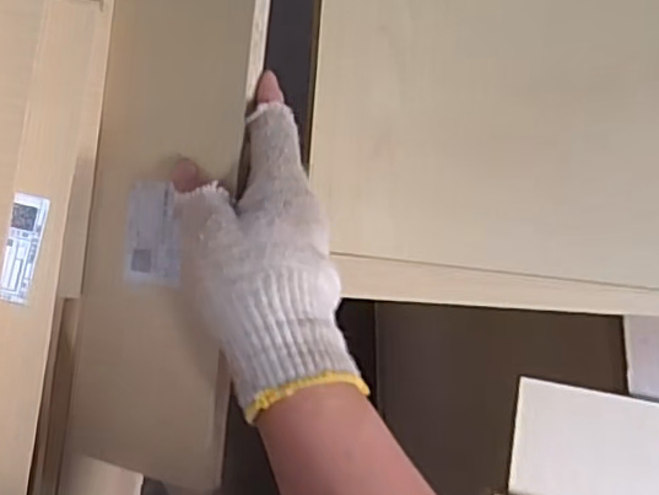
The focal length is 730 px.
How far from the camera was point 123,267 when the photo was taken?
0.424m

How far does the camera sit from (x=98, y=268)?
43.1 cm

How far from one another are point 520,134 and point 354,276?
0.147 m

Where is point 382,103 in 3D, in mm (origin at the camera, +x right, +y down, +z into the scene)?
(31, -93, 482)

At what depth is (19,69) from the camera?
0.374 meters

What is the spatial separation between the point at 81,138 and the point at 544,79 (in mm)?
311

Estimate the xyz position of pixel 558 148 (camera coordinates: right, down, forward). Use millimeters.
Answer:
(147, -68, 527)

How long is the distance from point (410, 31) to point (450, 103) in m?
0.055

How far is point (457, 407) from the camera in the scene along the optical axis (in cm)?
76.1

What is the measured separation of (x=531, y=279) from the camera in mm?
545

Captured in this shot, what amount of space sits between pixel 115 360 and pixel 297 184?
0.154m

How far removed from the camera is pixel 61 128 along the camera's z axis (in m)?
0.397

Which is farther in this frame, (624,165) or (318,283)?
(624,165)

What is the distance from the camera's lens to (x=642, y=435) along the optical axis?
0.573 m

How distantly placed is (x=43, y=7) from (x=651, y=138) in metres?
0.401

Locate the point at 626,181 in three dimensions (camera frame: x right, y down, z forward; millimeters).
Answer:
(191, -47, 540)

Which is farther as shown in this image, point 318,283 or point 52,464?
point 52,464

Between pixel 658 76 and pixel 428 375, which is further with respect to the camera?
pixel 428 375

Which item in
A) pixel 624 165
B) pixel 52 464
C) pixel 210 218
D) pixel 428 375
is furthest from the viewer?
pixel 428 375

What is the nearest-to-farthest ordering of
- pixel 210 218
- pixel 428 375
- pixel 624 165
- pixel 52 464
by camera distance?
pixel 210 218
pixel 52 464
pixel 624 165
pixel 428 375

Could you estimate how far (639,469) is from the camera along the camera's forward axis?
576mm

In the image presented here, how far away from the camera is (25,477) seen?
0.388 meters

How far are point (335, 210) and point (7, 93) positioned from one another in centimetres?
21.3
